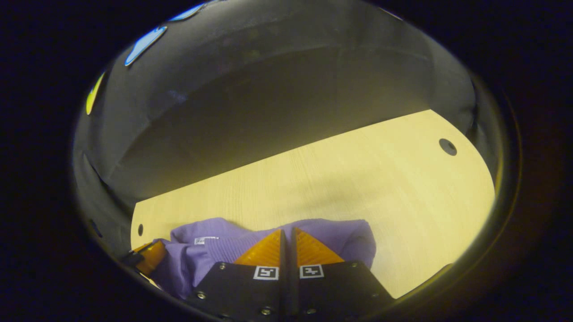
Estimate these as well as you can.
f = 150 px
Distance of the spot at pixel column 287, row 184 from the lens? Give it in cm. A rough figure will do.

24 centimetres from the camera.

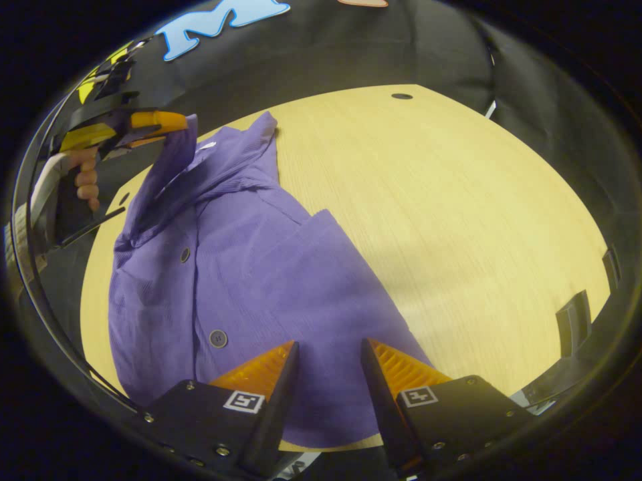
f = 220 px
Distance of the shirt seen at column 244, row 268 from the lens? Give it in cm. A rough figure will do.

19 centimetres from the camera.

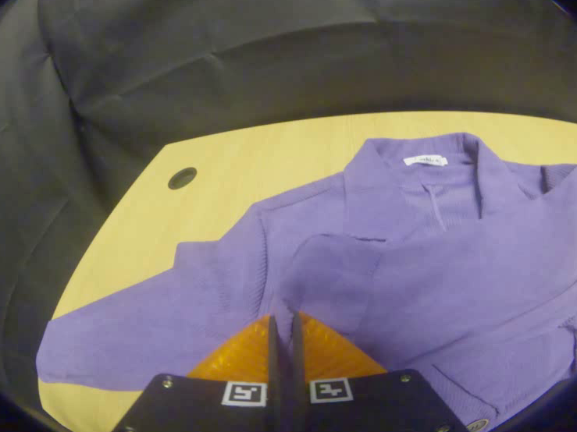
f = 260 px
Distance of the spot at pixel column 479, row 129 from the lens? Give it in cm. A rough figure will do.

33 centimetres from the camera.

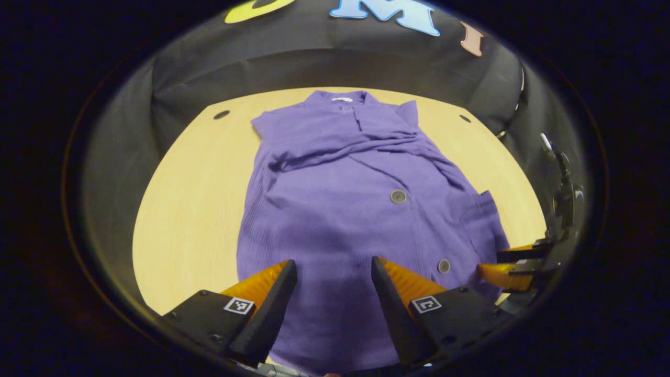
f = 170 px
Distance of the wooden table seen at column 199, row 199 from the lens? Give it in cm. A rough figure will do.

21 centimetres from the camera.

